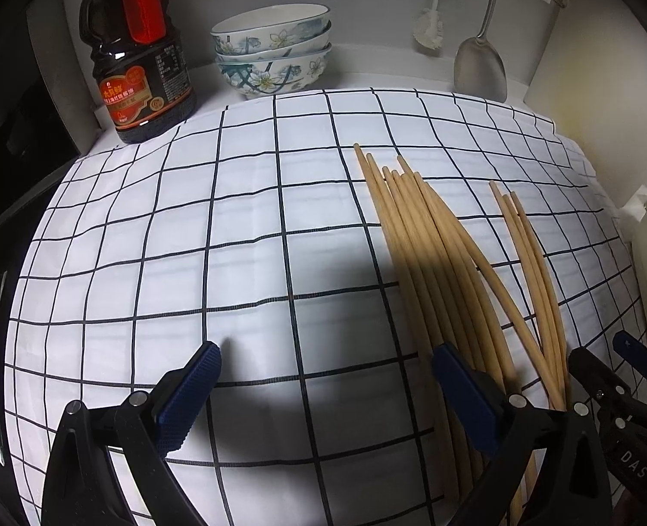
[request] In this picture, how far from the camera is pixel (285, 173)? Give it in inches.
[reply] 6.9 inches from the camera.
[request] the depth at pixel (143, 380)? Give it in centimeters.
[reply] Approximately 10.5 centimeters.
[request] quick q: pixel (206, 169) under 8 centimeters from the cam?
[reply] no
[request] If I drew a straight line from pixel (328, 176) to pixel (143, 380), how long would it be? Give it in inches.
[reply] I get 6.7 inches.
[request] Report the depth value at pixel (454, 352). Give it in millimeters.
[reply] It's roughly 92 millimeters from the lens.
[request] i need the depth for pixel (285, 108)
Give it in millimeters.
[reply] About 200 millimeters from the camera.
